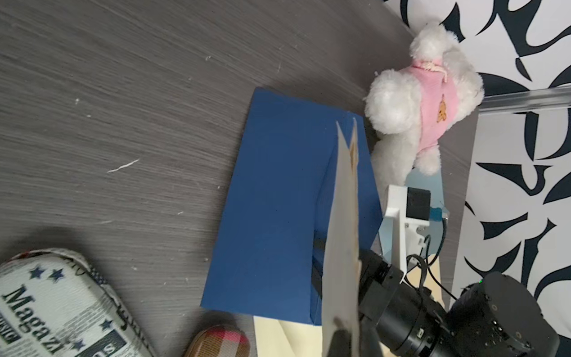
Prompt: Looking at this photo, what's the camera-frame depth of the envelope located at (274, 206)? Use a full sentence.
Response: The envelope located at (274, 206) appears at a camera distance of 324 mm.

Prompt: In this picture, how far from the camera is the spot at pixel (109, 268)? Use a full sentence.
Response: The depth of the spot at pixel (109, 268) is 296 mm.

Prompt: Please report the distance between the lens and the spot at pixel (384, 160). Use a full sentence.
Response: In this image, the depth of the spot at pixel (384, 160) is roughly 390 mm.

